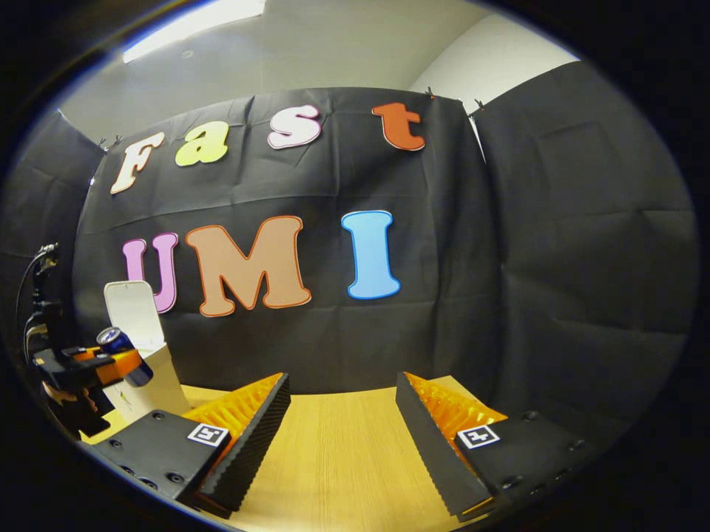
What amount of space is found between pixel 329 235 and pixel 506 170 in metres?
0.686

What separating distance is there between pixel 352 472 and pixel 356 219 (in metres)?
0.732

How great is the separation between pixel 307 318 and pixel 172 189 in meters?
0.713

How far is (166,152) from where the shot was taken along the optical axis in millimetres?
661

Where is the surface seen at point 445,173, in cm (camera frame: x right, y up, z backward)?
(31.3, 36.9, -74.9)

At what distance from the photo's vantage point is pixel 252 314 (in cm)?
65.7

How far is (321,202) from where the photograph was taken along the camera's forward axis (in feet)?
2.297

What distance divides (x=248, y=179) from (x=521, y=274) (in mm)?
958

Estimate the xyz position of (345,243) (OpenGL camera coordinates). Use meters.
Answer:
(-0.026, 0.076, -0.705)

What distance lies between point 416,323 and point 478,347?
0.931 feet

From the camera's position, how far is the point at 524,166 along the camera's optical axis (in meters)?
0.610

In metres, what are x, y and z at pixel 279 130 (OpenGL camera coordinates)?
(-0.254, 0.554, -0.710)

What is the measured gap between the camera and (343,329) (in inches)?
27.23

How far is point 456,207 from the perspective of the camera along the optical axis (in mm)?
756

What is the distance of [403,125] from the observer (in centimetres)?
76.1

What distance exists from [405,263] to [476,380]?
58.2cm

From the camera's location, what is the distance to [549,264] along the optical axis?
0.574 meters

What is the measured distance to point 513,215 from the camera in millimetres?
700

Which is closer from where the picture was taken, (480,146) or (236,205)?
(236,205)
